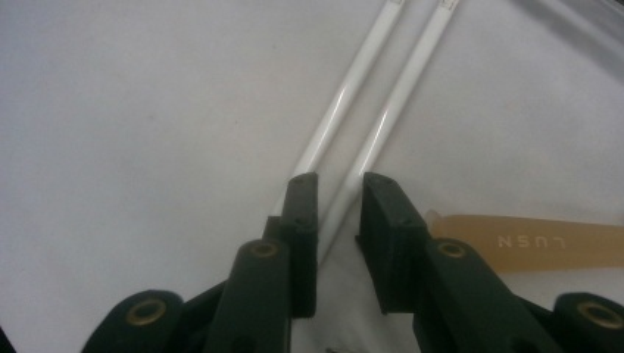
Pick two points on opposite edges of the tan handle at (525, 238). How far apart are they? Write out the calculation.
Actual span ≈ 1.6 cm
Endpoints: (524, 271), (527, 218)
Apparent span = √((527 − 524)² + (271 − 218)²) = 53 px
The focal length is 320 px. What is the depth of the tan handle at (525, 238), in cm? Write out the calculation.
Distance = focal length × actual span ÷ apparent span = 320 × 1.6 ÷ 53 = 9.7 cm
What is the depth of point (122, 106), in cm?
12.9
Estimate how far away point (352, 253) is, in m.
0.111
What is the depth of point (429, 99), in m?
0.121
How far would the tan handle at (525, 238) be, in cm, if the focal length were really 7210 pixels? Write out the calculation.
Distance = focal length × actual span ÷ apparent span = 7210 × 1.6 ÷ 53 = 217.7 cm
